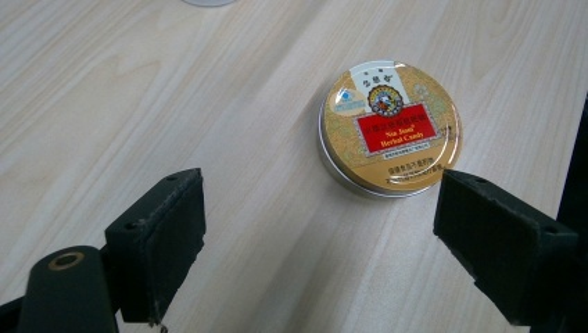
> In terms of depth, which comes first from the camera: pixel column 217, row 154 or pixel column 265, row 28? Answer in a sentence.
Depth-wise, of pixel column 217, row 154 and pixel column 265, row 28, the nearer is pixel column 217, row 154.
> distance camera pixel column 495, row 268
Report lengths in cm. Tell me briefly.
The depth of pixel column 495, row 268 is 7.3 cm.
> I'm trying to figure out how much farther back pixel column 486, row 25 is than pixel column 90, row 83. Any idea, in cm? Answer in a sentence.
The difference in camera distance, pixel column 486, row 25 minus pixel column 90, row 83, is 4.1 cm.
